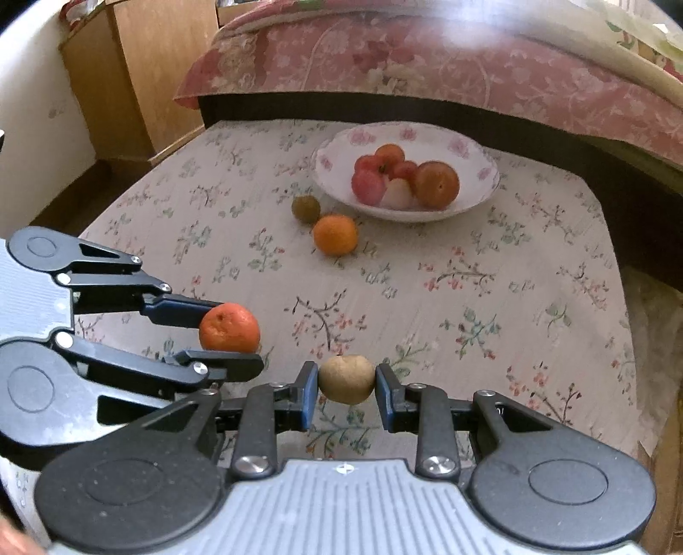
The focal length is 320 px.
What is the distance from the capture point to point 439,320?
0.209 m

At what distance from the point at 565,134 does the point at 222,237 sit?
16.20 inches

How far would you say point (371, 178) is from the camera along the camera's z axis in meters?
0.263

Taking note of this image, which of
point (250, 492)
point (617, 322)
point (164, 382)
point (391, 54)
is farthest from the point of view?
point (391, 54)

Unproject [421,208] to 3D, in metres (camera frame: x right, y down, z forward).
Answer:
(0.066, -0.076, 0.262)

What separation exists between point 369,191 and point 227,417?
0.225m

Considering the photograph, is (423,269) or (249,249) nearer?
(423,269)

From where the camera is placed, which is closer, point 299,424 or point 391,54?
point 299,424

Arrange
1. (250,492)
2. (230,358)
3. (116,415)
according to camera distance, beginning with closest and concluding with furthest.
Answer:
(250,492) → (116,415) → (230,358)

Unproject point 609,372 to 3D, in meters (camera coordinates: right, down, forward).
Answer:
(0.191, 0.054, 0.165)

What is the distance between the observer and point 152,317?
150 millimetres

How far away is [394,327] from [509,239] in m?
0.139

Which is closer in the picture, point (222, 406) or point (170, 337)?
point (222, 406)

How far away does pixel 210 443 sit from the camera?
0.071m

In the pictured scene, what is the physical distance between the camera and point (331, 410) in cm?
17.9

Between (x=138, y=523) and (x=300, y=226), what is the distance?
0.870ft

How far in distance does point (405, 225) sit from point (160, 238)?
24.3cm

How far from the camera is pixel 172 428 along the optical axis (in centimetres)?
7.3

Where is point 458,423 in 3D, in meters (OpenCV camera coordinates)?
(0.035, 0.039, 0.089)

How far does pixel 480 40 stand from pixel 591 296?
0.315 m

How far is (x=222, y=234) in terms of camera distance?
0.281 meters

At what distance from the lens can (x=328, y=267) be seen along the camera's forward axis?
0.247 meters

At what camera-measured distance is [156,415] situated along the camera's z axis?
0.071 meters
